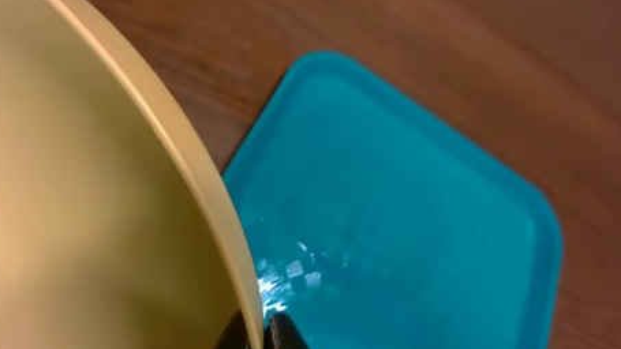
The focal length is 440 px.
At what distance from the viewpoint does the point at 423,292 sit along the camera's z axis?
14.58 inches

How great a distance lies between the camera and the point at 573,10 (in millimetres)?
498

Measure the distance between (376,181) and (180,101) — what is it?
17.5 cm

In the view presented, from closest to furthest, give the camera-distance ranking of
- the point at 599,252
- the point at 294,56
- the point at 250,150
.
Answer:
the point at 250,150, the point at 294,56, the point at 599,252

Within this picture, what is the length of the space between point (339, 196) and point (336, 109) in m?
0.080

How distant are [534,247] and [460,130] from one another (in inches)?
5.05

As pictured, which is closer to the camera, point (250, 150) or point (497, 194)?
point (250, 150)

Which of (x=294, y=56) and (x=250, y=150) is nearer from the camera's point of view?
(x=250, y=150)

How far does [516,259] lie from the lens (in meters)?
0.424

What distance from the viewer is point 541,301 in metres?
0.408

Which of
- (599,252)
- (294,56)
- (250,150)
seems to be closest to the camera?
(250,150)

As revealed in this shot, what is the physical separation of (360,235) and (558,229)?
0.206m

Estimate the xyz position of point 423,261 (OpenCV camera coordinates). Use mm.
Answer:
(93, 72, 380)

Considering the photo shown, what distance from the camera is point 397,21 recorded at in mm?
468

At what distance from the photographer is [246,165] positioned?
0.334 metres

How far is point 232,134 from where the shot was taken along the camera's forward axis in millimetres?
344

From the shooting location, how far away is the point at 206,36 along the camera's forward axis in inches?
14.28

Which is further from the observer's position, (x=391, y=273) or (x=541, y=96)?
(x=541, y=96)

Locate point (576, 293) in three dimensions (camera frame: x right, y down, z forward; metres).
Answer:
(0.250, 0.113, 0.447)

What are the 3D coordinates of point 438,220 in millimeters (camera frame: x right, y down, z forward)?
(110, 40, 401)

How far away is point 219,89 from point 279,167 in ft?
0.261

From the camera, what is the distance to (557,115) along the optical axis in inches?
20.72

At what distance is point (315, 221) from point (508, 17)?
35.3cm
